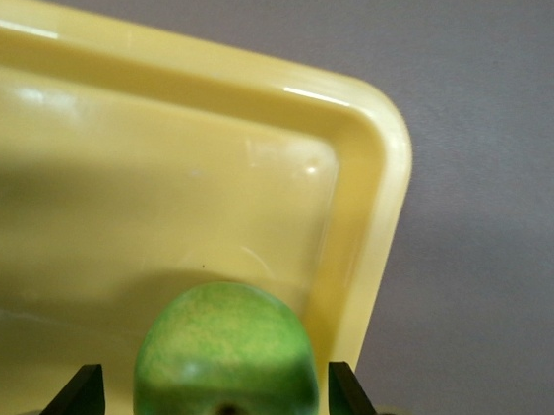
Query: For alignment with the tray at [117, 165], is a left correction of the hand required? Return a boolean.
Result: true
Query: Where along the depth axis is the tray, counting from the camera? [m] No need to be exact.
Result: 0.18 meters
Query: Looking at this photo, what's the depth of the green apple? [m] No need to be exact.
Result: 0.14 meters
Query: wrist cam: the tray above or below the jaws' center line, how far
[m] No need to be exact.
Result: 0.09 meters up
